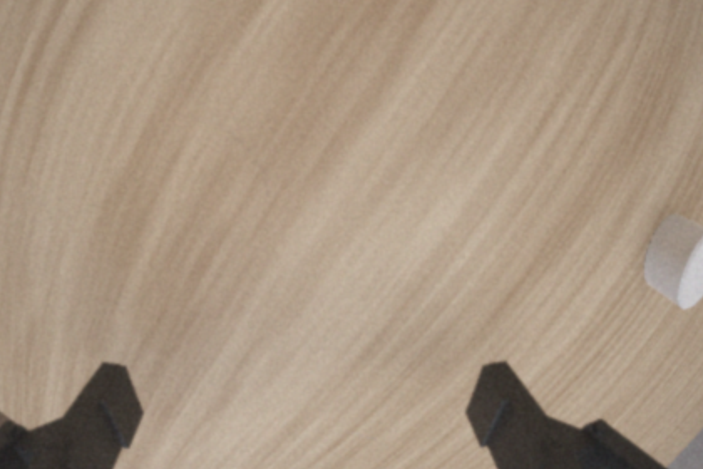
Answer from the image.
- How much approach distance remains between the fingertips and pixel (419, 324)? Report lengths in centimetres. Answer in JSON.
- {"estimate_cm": 1.9}
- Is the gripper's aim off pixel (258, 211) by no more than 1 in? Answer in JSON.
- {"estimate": false}
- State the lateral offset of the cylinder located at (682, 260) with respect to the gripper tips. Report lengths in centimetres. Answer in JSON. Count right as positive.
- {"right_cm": 14.5}
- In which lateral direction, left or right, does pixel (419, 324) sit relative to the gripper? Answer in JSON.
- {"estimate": "right"}
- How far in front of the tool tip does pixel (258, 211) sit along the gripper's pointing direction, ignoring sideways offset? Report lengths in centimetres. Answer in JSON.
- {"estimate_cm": 2.0}
